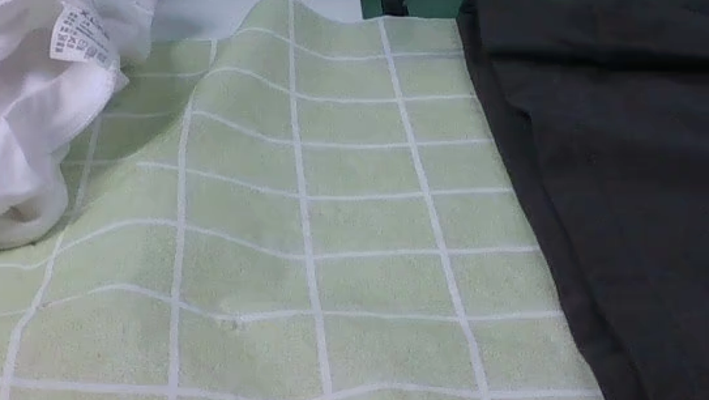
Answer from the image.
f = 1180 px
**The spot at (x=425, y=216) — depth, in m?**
0.440 m

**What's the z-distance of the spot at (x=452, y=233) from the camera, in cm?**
43.0 cm

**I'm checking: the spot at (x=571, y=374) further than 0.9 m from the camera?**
no

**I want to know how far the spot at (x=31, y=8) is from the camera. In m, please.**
0.443 m

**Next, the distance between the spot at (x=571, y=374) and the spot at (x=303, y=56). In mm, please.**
240 mm

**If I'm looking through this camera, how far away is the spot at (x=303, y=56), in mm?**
552 mm

